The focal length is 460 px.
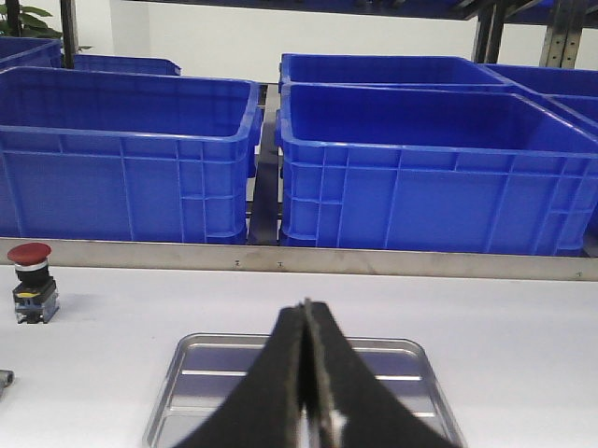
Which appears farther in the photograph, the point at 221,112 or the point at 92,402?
the point at 221,112

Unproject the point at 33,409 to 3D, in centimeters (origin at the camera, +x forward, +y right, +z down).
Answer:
(36.8, -20.9, 15.6)

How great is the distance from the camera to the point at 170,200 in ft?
1.897

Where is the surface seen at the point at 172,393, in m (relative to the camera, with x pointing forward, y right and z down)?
(0.388, -0.104, 0.151)

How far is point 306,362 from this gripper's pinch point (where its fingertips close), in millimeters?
27

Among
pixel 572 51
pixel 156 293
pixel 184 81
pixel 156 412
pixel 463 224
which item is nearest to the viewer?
pixel 156 412

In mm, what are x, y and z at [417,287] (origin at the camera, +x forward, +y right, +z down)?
(590, 155, 96)

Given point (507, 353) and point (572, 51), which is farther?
point (572, 51)

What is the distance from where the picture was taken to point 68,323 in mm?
479

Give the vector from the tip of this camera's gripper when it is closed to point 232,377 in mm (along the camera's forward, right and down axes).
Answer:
(293, -60, 114)

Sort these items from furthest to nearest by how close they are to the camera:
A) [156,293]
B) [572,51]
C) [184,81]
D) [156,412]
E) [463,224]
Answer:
[572,51] → [184,81] → [463,224] → [156,293] → [156,412]

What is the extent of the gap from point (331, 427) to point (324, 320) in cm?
3.7

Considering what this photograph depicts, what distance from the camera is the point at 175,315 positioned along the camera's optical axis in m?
0.503

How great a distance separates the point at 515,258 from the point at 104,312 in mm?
516

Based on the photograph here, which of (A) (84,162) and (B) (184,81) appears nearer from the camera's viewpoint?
(A) (84,162)

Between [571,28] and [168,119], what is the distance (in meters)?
1.015

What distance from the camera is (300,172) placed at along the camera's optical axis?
565 mm

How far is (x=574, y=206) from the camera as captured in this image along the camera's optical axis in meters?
0.590

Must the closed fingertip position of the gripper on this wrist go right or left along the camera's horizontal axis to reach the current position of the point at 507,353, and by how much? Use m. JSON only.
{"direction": "right", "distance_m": 0.212}

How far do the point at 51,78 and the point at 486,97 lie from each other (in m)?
0.762

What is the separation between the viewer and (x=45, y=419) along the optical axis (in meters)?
0.359

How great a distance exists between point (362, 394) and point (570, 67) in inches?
53.94

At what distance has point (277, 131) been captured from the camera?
66.2 cm

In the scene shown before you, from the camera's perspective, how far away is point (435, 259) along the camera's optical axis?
2.024 feet

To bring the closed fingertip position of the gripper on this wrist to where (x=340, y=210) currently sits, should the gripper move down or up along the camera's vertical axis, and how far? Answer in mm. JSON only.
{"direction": "up", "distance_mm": 36}

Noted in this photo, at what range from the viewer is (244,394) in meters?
0.076

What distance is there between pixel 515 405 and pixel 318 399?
0.397 metres
